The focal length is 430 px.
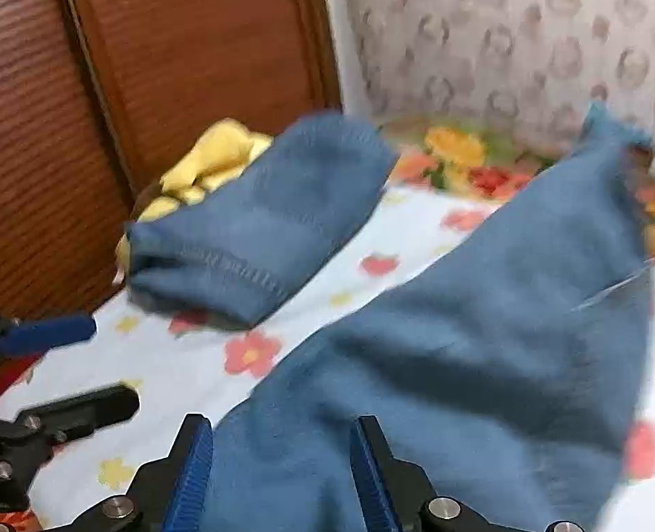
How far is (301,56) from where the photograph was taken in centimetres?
117.9

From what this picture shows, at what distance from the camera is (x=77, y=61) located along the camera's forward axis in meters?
0.667

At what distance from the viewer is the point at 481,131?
1369 millimetres

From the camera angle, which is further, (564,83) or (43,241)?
(564,83)

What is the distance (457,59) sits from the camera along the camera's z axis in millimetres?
1843

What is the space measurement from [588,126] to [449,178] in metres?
1.086

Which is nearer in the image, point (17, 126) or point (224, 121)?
point (17, 126)

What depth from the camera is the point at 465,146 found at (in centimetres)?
126.1

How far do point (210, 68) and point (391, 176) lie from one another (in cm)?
52.8

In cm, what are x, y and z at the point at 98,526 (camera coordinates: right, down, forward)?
(-4.1, 4.7, 5.9)

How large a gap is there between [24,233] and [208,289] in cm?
59.6

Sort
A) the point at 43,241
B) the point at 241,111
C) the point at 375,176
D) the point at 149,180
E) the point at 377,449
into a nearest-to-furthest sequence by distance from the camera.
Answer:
the point at 377,449
the point at 375,176
the point at 43,241
the point at 149,180
the point at 241,111

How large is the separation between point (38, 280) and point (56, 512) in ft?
2.145

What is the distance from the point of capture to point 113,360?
12.74 inches

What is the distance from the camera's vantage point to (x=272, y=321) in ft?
1.102

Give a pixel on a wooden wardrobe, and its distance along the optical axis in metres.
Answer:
[7,90], 0.567 metres

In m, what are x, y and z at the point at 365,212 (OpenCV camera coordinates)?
(0.036, -0.051, 0.402)

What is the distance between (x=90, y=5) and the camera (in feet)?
2.039

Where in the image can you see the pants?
[457,374]
